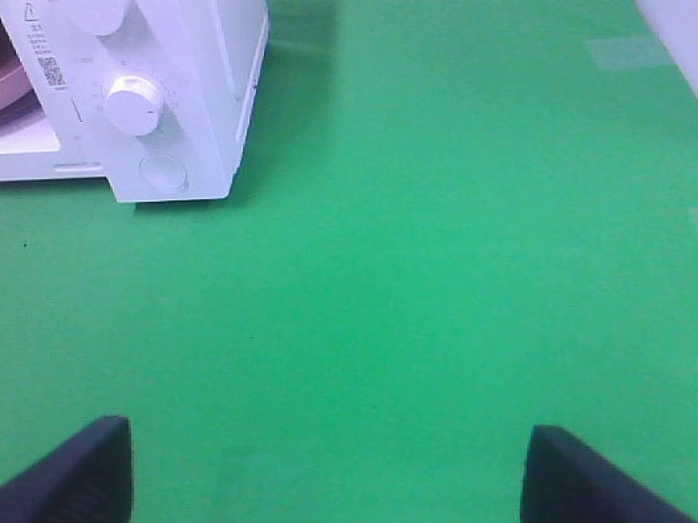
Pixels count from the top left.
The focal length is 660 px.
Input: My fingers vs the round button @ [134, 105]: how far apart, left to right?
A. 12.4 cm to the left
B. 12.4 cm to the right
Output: A
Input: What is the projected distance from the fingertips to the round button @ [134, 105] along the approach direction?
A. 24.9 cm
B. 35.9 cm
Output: B
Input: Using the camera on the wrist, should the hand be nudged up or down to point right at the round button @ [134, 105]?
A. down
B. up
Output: B
